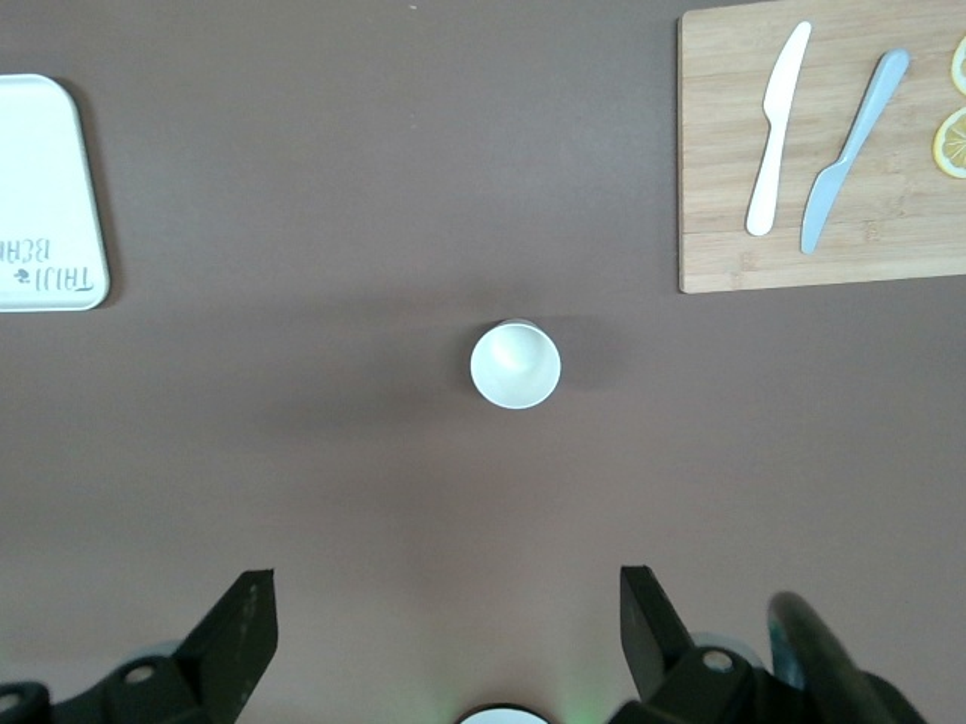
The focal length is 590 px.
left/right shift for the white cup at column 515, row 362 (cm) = right 4.2
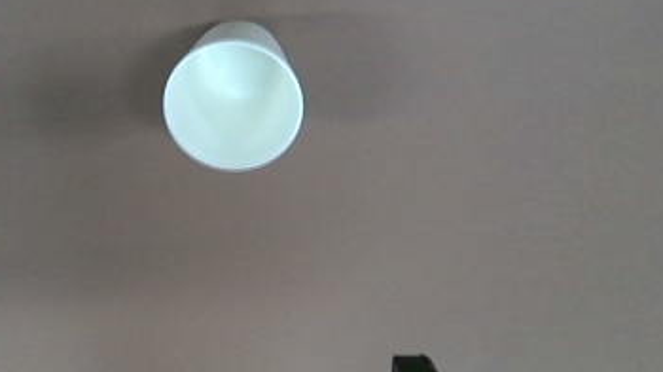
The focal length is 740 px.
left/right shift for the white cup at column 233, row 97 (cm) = right 2.0
